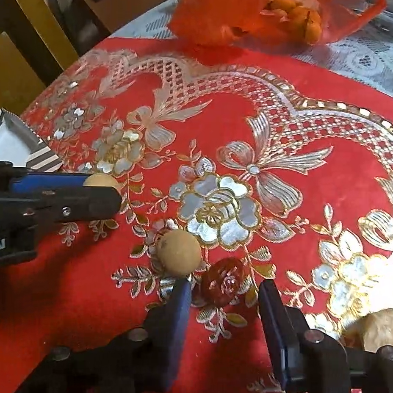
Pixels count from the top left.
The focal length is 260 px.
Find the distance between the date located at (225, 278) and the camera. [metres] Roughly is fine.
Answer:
approximately 0.12 metres
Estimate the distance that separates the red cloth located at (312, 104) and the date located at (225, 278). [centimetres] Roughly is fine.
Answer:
approximately 15 centimetres
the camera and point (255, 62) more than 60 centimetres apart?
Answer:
no
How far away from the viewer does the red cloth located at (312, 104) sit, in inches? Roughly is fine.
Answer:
approximately 7 inches
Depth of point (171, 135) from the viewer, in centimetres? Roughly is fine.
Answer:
approximately 20 centimetres
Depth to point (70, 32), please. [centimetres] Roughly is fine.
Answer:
approximately 66 centimetres
